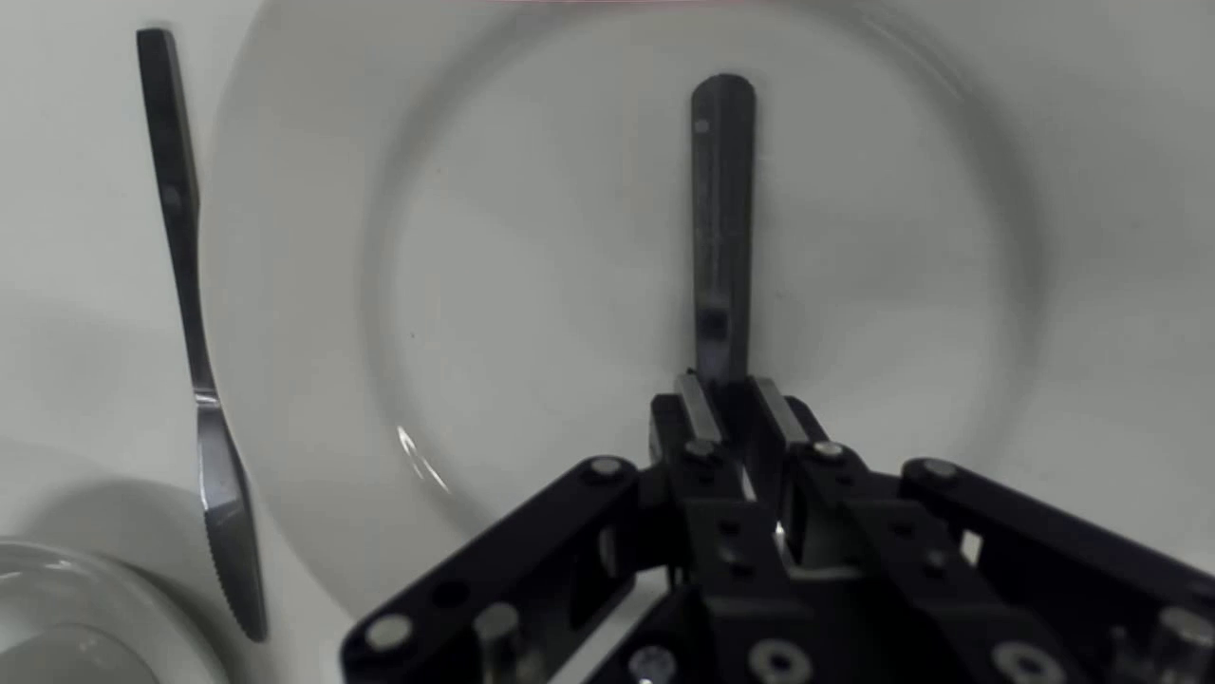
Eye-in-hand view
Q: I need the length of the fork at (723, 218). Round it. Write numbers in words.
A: eight centimetres
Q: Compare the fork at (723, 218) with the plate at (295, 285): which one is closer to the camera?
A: the fork
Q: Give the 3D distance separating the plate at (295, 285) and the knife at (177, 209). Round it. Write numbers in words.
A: five centimetres
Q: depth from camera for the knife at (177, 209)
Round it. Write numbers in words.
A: twenty centimetres
